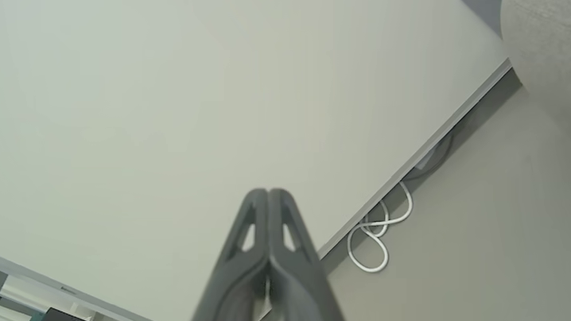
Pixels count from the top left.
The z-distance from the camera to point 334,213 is 82.7 centimetres.
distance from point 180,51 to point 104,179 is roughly 29.7 centimetres
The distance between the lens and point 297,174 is 77.4 centimetres.
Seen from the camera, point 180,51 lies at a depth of 64.2 centimetres.
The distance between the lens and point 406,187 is 86.8 centimetres.
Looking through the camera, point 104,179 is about 74.0 centimetres away.
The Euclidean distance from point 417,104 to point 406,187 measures 21.7 centimetres.
